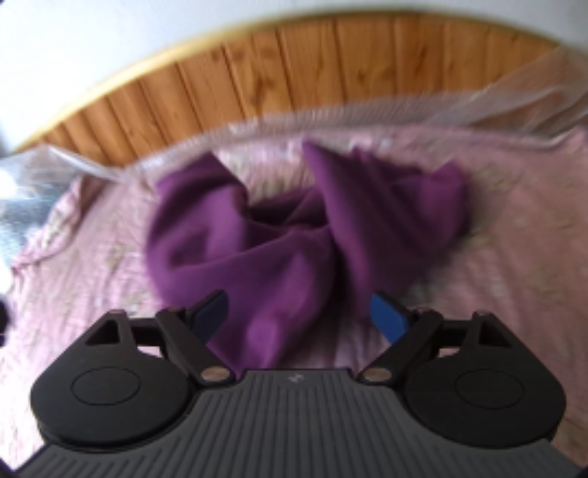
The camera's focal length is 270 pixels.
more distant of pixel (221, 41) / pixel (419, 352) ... pixel (221, 41)
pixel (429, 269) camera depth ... 0.24 m
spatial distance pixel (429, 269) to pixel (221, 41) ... 0.42 m
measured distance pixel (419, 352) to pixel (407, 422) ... 0.03 m
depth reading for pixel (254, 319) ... 0.21 m
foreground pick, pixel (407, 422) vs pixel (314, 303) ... pixel (407, 422)
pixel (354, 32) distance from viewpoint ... 0.31 m
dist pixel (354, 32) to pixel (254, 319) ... 0.40 m
